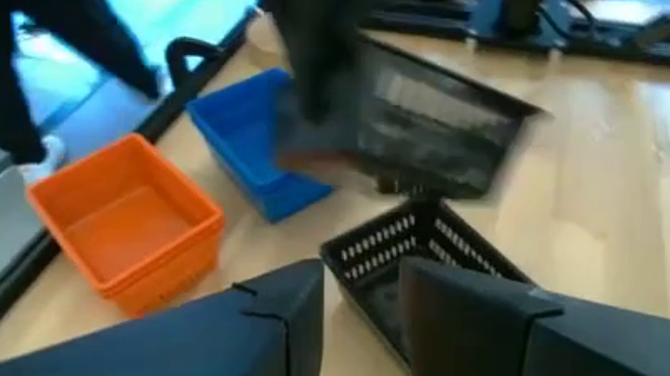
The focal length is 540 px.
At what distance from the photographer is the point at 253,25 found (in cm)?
76.3

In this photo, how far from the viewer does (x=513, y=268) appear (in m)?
0.400

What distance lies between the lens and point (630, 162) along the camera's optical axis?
0.576 metres

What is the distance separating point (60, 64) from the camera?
2599 millimetres

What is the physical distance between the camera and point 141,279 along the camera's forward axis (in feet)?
1.352

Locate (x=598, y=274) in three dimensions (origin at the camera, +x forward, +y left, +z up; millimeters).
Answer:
(473, -226, -75)

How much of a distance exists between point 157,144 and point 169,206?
13.6cm

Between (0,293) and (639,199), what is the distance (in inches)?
23.41

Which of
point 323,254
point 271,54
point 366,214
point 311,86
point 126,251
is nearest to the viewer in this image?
point 311,86

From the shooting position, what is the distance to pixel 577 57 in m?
0.730

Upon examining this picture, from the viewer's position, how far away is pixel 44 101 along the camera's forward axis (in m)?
2.360

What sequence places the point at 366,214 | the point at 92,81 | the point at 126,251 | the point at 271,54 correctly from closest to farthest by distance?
1. the point at 126,251
2. the point at 366,214
3. the point at 271,54
4. the point at 92,81

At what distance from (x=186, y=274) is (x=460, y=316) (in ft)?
1.345

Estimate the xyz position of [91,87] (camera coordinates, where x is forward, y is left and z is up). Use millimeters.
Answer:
(2435, 1123, 461)

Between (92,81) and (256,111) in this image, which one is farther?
(92,81)

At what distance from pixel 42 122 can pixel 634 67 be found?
7.355ft

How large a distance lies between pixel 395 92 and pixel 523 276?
19.3 cm

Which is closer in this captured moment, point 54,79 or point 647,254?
point 647,254

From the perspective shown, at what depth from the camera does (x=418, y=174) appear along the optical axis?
0.969ft

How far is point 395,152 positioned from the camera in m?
0.288

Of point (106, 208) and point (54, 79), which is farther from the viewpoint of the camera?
point (54, 79)

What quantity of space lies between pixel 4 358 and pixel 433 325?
459 mm

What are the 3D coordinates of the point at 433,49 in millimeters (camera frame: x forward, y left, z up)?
(759, -135, 192)
